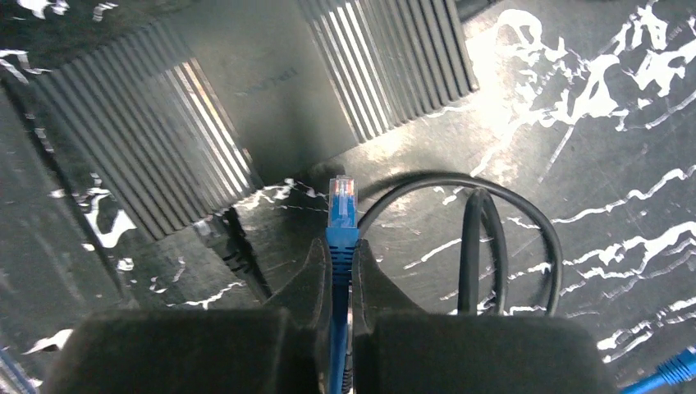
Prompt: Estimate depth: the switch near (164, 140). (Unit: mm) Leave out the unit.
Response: 124

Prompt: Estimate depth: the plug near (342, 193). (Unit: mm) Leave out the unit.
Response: 143

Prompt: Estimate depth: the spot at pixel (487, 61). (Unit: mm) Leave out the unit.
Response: 157

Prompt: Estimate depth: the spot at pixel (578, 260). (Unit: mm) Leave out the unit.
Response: 198

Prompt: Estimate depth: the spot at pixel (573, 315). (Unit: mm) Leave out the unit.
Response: 210

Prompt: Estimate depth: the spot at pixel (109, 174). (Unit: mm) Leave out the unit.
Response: 124

